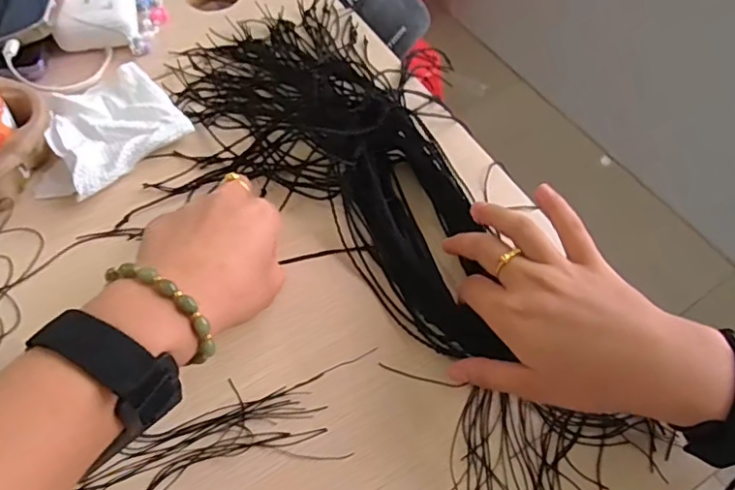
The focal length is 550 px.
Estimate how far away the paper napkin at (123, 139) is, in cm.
43.3
